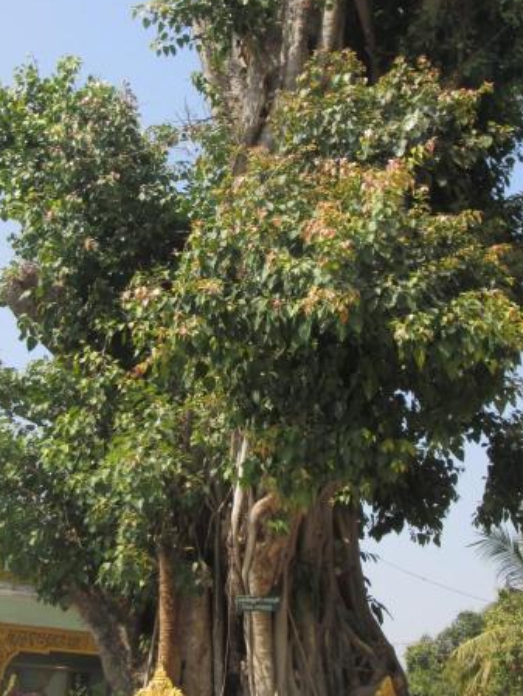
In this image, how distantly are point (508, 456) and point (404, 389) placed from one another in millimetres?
3286

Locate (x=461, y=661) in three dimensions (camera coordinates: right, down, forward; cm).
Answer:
(473, 740, 2491)

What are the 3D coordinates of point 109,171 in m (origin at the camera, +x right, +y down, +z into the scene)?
(-1.43, -1.66, 9.55)

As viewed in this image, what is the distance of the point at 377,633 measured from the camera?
350 inches

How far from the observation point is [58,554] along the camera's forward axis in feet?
29.2

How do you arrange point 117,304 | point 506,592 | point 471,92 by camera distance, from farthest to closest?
point 506,592
point 117,304
point 471,92

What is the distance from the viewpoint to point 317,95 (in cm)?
829

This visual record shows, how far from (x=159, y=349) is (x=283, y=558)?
2194 millimetres

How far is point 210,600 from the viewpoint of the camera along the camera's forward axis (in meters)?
8.67

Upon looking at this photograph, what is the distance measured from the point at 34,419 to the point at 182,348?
322 cm

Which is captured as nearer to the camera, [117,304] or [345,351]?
[345,351]

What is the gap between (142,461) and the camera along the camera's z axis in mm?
7595

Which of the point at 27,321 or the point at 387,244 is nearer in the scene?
the point at 387,244

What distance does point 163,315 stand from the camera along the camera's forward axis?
22.3 ft

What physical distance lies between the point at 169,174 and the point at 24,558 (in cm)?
390

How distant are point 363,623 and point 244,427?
9.50 feet

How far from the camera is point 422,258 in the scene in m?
6.44

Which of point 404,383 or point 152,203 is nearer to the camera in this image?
point 404,383

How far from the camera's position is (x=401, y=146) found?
25.0ft

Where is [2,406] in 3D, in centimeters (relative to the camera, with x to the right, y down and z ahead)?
(-235, 53, 930)

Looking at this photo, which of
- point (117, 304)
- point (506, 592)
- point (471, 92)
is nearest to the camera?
point (471, 92)

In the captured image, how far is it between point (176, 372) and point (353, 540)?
236 cm

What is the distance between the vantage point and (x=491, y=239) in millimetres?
8726
